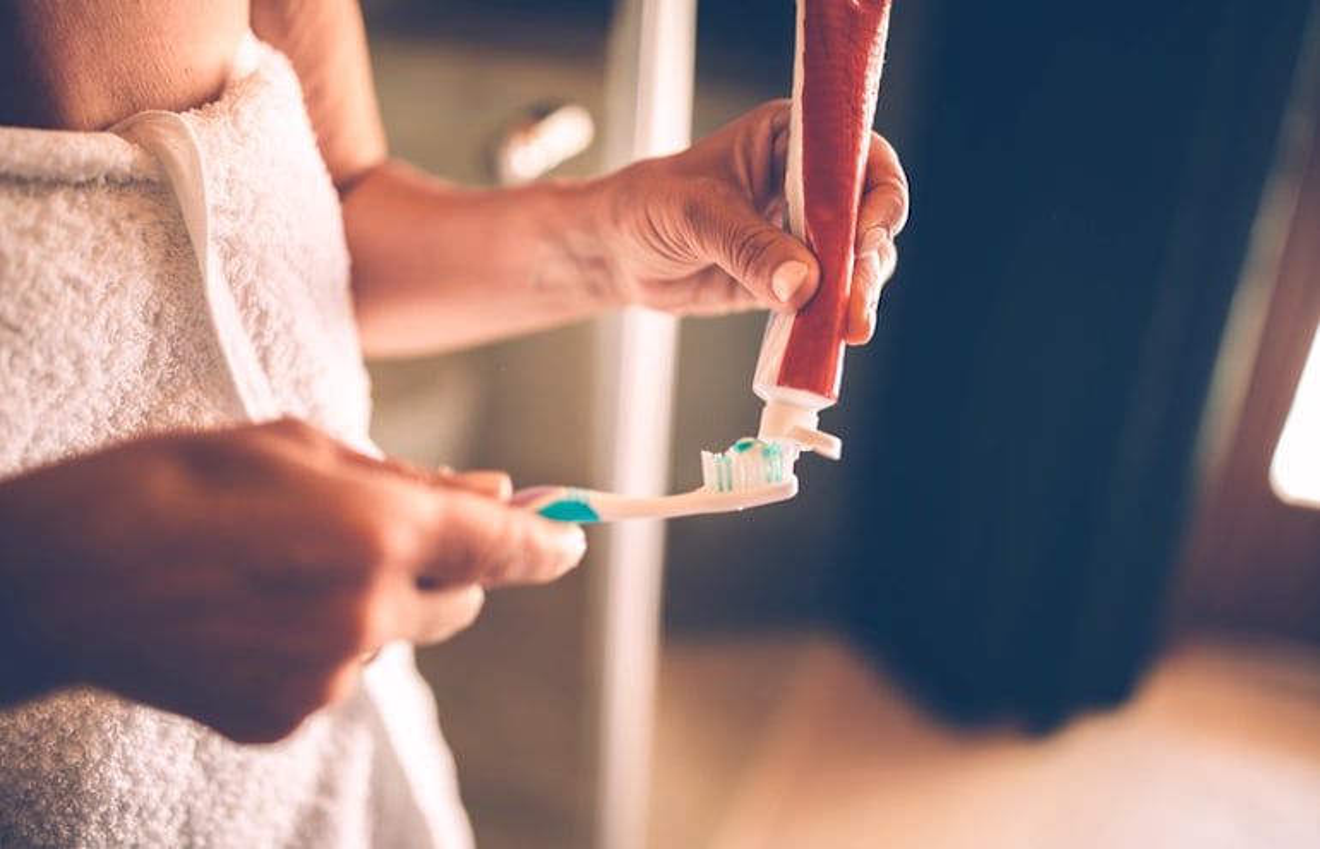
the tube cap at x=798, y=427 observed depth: 0.30 m
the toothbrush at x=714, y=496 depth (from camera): 0.30 m
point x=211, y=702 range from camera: 0.23 m
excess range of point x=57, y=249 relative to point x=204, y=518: 0.04 m
